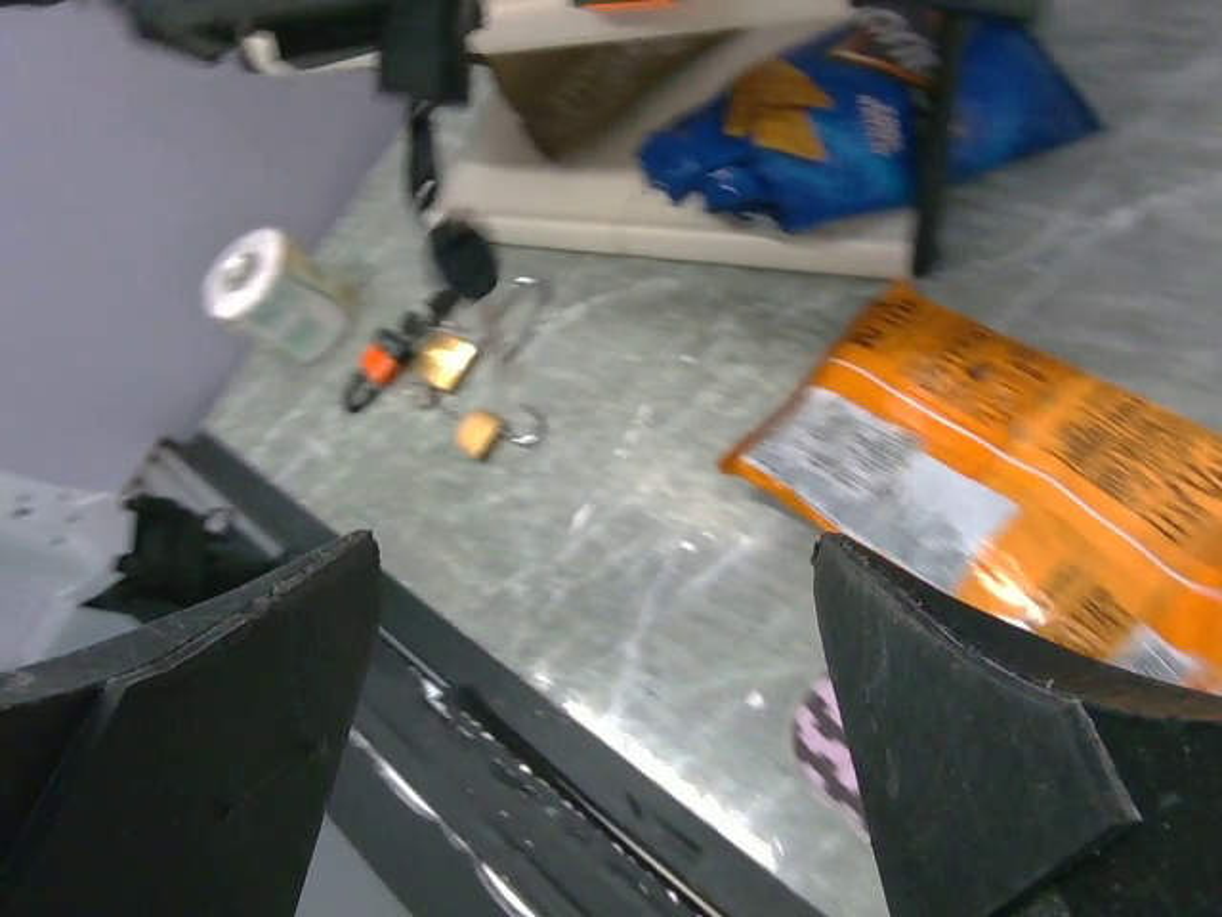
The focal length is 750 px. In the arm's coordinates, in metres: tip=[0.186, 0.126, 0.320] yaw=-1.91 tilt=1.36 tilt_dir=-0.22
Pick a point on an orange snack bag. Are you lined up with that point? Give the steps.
Orange snack bag: at (1033, 488)
Spot straight below the gripper: (898, 721)
Gap right in the image: about 0.089 m
Gap up in the image: about 0.103 m
Image right, in the arm's axes = (cos(yaw), sin(yaw)) = (cos(-1.91), sin(-1.91)) = (-0.333, -0.943)
Image up, in the arm's axes = (-sin(yaw), cos(yaw)) = (0.943, -0.333)
Move = gap right * image right + gap up * image up = 0.089 * (-0.333, -0.943) + 0.103 * (0.943, -0.333) = (0.067, -0.118) m
Target = tip + move = (0.186, 0.126) + (0.067, -0.118) = (0.253, 0.008) m
Distance to move = sqrt(0.067^2 + (-0.118)^2) = 0.136 m
Lined up (within 0.02 m)? 0.136 >= 0.02, so no
